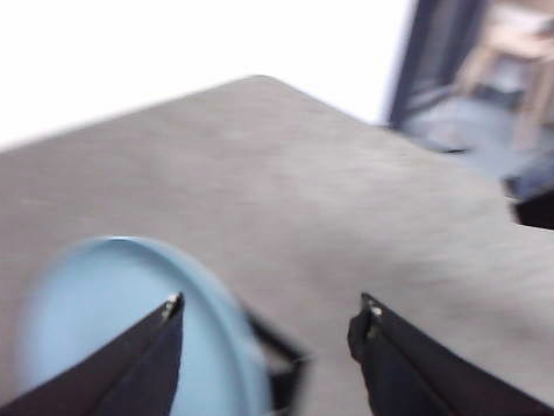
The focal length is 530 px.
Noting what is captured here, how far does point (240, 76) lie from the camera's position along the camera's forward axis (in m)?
1.03

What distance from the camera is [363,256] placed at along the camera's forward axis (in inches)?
25.55

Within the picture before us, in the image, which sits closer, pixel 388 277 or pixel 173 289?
pixel 173 289

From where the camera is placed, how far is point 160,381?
0.11m

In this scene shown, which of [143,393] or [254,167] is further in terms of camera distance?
[254,167]

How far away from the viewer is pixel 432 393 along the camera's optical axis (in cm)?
8.6

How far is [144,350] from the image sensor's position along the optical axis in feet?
0.33

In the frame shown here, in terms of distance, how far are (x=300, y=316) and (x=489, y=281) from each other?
25.4 centimetres

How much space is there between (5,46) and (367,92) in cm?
103.2

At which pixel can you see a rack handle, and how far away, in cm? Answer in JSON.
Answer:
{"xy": [284, 369], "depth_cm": 42.4}

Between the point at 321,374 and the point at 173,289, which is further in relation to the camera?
the point at 321,374

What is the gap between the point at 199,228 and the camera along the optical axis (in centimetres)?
63.7

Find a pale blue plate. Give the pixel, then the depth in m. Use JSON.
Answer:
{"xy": [106, 322], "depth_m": 0.380}

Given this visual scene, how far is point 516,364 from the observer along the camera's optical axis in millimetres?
550

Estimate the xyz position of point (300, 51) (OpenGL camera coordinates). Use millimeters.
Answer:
(52, 340, -1151)

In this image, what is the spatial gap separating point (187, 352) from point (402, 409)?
0.28m

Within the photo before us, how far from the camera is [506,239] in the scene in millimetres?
729

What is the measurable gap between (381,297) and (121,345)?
1.712 ft

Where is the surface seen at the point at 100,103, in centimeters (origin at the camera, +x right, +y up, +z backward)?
(-26.8, 16.0, -80.2)
